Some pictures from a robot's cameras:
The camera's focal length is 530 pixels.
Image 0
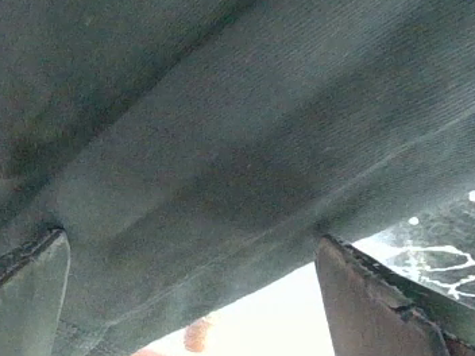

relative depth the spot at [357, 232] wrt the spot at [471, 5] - 2.0 inches
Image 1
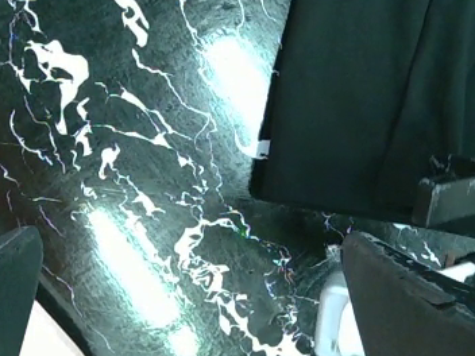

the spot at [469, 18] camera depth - 14.5 inches
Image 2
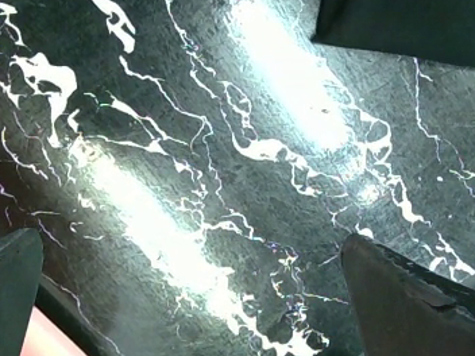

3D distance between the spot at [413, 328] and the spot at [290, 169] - 9.7 inches
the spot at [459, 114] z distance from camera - 14.5 inches
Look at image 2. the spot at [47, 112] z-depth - 12.3 inches
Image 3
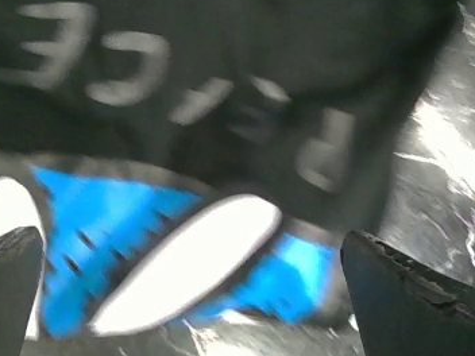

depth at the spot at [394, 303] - 4.7 inches
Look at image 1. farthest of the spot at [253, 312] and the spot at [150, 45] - the spot at [253, 312]
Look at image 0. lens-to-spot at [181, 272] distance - 6.3 inches
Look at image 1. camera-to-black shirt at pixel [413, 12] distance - 14.2 inches
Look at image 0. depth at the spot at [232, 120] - 4.8 inches
